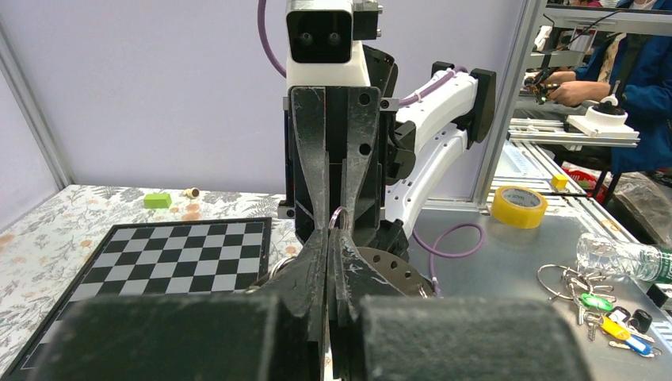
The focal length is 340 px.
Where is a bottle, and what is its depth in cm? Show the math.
Pixel: (640, 261)
Edge pixels: (622, 274), (628, 243)
Span in the image = sqrt((628 - 622)^2 + (274 - 243)^2) = 32 px
Actual span: about 5.7 cm
Depth = focal length * actual span / span in the image = 340 * 5.7 / 32 = 60.6 cm
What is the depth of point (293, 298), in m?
0.075
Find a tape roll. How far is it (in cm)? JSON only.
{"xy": [519, 204], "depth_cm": 73.2}
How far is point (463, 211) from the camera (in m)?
0.776
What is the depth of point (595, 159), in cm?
129.4
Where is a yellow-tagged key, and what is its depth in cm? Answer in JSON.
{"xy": [614, 329], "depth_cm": 50.5}
